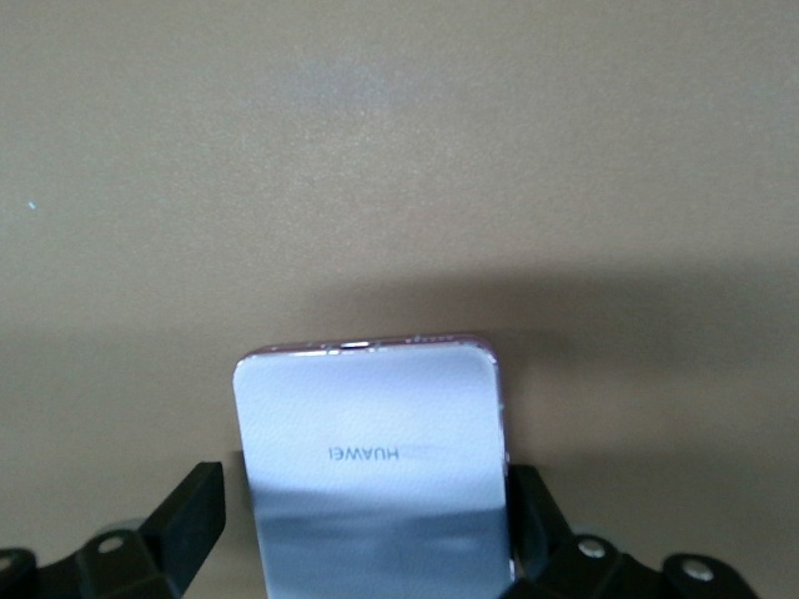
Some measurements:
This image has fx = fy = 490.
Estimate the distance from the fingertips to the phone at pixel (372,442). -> 43 mm
